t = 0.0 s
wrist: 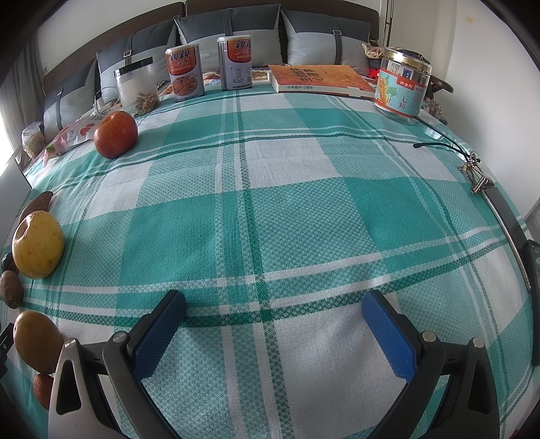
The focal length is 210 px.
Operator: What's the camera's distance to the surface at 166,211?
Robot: 14.8 centimetres
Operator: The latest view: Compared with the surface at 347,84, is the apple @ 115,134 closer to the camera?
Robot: yes
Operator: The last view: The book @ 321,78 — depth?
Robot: 32.2 centimetres
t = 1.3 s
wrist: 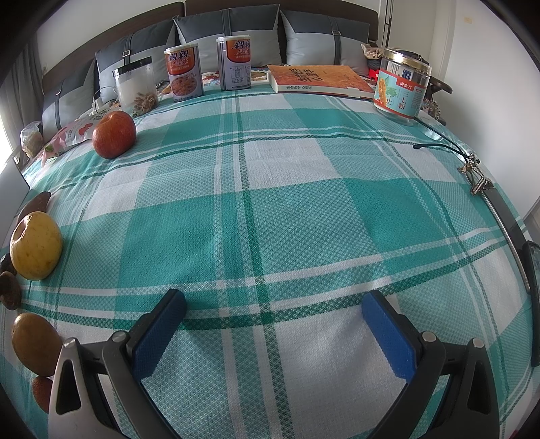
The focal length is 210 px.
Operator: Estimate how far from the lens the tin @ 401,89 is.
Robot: 22.5 centimetres
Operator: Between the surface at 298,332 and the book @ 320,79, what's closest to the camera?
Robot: the surface at 298,332
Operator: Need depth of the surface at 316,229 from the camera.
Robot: 13.6 centimetres
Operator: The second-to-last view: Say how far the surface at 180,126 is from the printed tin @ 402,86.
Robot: 34.6 centimetres
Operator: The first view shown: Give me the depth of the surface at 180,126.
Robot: 24.2 centimetres
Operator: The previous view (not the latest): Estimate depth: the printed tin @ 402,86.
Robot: 22.1 centimetres
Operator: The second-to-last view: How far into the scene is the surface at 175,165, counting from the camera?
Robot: 18.2 centimetres
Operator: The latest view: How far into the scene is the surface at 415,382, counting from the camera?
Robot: 3.8 centimetres
